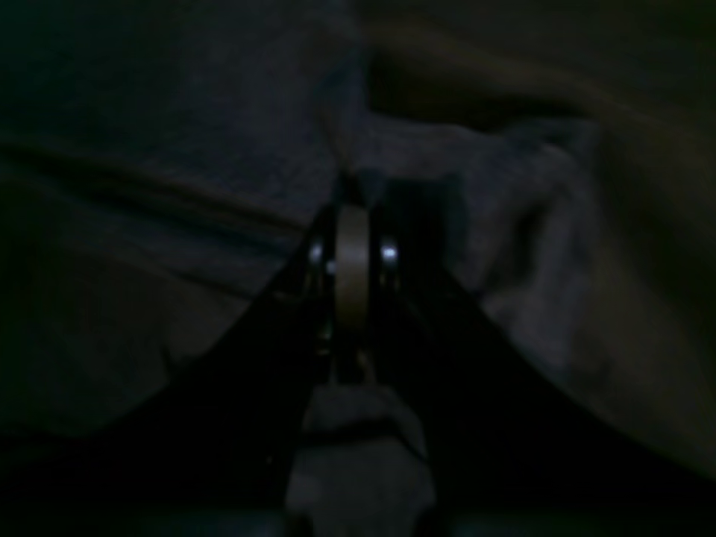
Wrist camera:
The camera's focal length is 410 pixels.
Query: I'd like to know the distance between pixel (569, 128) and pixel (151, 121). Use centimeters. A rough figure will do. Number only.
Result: 14
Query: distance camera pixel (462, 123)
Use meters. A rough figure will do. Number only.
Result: 0.14
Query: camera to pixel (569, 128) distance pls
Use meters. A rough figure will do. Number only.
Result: 0.13
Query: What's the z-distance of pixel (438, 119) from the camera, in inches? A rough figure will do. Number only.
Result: 5
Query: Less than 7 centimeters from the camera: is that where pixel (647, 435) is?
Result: No.
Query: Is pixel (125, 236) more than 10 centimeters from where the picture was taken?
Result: Yes.
